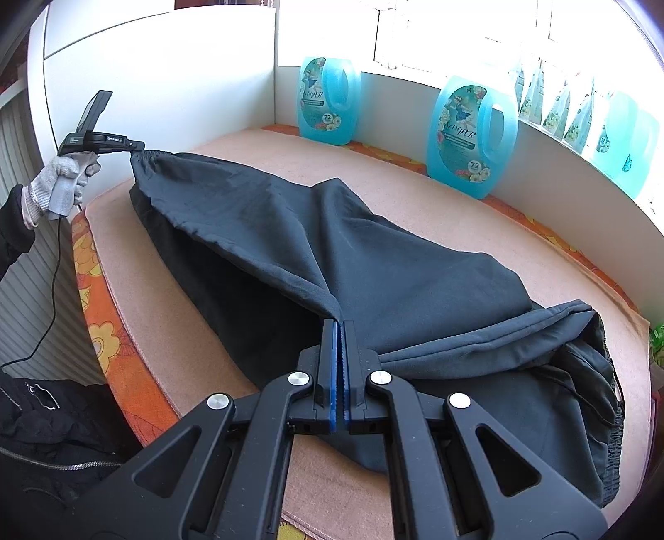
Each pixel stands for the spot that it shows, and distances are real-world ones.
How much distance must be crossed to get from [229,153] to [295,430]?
569 mm

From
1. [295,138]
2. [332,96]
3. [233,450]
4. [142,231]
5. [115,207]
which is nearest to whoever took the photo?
[233,450]

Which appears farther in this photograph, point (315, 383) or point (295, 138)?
point (295, 138)

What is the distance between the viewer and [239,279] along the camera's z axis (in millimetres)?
221

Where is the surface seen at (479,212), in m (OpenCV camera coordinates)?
(0.256, -0.088, 0.390)

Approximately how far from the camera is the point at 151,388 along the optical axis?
0.16 m

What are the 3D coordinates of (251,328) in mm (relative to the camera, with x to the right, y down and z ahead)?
(-65, 53, 194)

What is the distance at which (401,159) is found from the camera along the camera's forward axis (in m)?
0.53

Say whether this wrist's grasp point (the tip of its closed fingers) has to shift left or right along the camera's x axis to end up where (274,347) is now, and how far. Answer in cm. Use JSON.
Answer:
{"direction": "left", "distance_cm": 4.4}

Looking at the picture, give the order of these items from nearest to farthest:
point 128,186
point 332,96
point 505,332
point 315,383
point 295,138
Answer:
point 315,383 → point 505,332 → point 128,186 → point 332,96 → point 295,138

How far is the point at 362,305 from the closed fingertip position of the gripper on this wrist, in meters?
0.07

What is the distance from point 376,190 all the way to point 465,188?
18.6cm

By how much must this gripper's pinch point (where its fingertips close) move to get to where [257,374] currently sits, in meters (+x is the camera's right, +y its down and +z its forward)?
(-0.057, 0.047, 0.045)

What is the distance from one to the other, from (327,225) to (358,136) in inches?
16.88

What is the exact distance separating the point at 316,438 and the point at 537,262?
0.40m

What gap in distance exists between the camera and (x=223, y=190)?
1.063 feet

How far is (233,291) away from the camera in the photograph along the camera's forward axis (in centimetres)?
21.6

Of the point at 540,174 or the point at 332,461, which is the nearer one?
the point at 332,461

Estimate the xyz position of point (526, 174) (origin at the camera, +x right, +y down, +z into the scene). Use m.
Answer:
(0.392, -0.177, 0.384)

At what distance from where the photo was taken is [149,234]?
289 millimetres

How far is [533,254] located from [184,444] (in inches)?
18.43

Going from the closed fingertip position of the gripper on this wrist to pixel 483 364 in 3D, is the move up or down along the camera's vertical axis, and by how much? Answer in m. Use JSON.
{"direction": "down", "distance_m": 0.039}

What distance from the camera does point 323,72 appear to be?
17.97 inches

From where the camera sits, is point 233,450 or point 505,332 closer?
point 233,450

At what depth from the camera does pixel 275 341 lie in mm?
184

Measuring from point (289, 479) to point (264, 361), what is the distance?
9.3 cm

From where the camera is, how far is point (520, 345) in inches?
6.29
